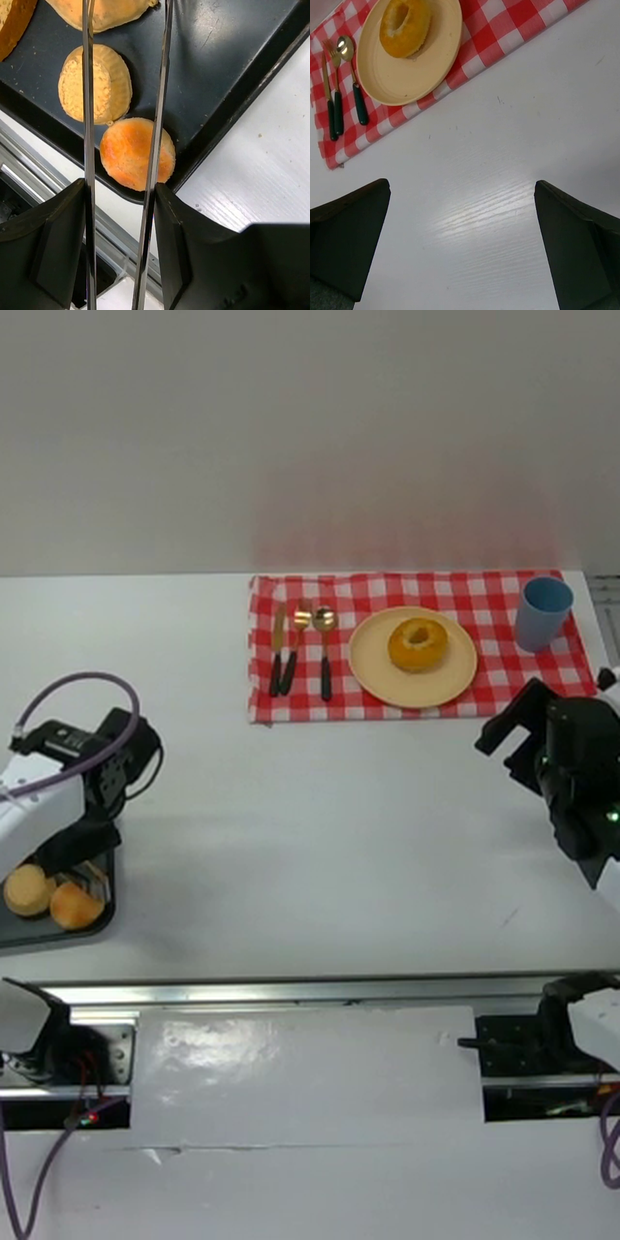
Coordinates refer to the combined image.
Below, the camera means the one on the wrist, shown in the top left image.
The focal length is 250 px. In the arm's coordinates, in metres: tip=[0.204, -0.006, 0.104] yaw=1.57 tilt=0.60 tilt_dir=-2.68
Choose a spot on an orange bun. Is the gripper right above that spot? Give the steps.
Orange bun: pixel (134, 152)
Going straight down, the gripper lands at: (145, 151)
Error right in the picture ≈ -0.009 m
Error up in the picture ≈ 0.000 m
Picture right, in the arm's axes = (cos(yaw), sin(yaw)) = (cos(1.57), sin(1.57)) = (0.001, 1.000)
Picture up, in the arm's axes = (-sin(yaw), cos(yaw)) = (-1.000, 0.001)
Move = error right · picture right + error up · picture up = -0.009 · (0.001, 1.000) + 0.000 · (-1.000, 0.001) = (0.000, -0.009) m
Goal = tip + move = (0.204, -0.006) + (0.000, -0.009) = (0.204, -0.015) m
Distance to move = √(0.000² + (-0.009)²) = 0.009 m
Lined up (within 0.02 m)? 0.009 < 0.02, so yes
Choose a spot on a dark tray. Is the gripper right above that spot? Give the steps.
Dark tray: pixel (233, 58)
Going straight down, the gripper lands at: (145, 151)
Error right in the picture ≈ 0.060 m
Error up in the picture ≈ 0.072 m
Picture right, in the arm's axes = (cos(yaw), sin(yaw)) = (cos(1.57), sin(1.57)) = (0.001, 1.000)
Picture up, in the arm's axes = (-sin(yaw), cos(yaw)) = (-1.000, 0.001)
Move = error right · picture right + error up · picture up = 0.060 · (0.001, 1.000) + 0.072 · (-1.000, 0.001) = (-0.072, 0.060) m
Goal = tip + move = (0.204, -0.006) + (-0.072, 0.060) = (0.132, 0.054) m
Distance to move = √((-0.072)² + 0.060²) = 0.094 m
Lined up (within 0.02 m)? 0.094 ≥ 0.02, so no
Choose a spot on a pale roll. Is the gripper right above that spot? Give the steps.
Pale roll: pixel (96, 84)
Going straight down, the gripper lands at: (145, 151)
Error right in the picture ≈ -0.039 m
Error up in the picture ≈ 0.053 m
Picture right, in the arm's axes = (cos(yaw), sin(yaw)) = (cos(1.57), sin(1.57)) = (0.001, 1.000)
Picture up, in the arm's axes = (-sin(yaw), cos(yaw)) = (-1.000, 0.001)
Move = error right · picture right + error up · picture up = -0.039 · (0.001, 1.000) + 0.053 · (-1.000, 0.001) = (-0.053, -0.039) m
Goal = tip + move = (0.204, -0.006) + (-0.053, -0.039) = (0.151, -0.045) m
Distance to move = √((-0.053)² + (-0.039)²) = 0.066 m
Lined up (within 0.02 m)? 0.066 ≥ 0.02, so no
